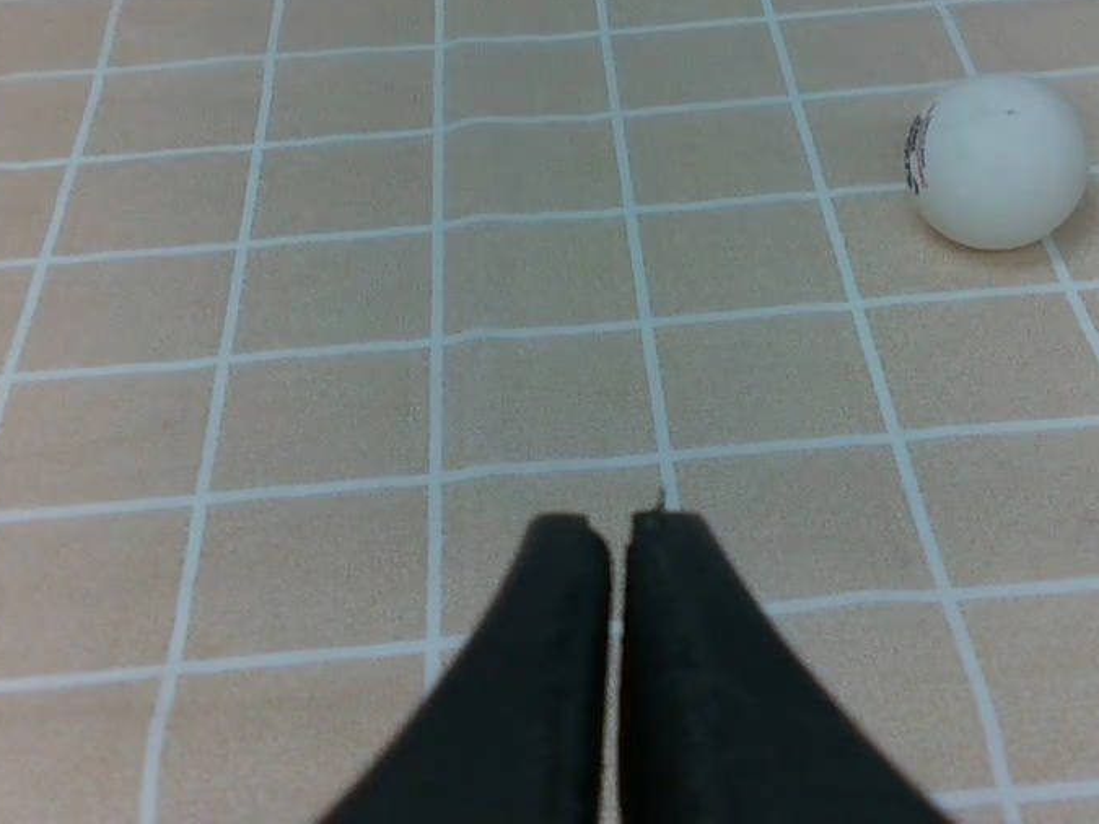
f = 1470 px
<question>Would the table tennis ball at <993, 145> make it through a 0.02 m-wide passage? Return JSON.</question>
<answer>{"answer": false}</answer>
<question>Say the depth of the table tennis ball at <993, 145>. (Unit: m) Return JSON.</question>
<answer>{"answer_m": 0.32}</answer>
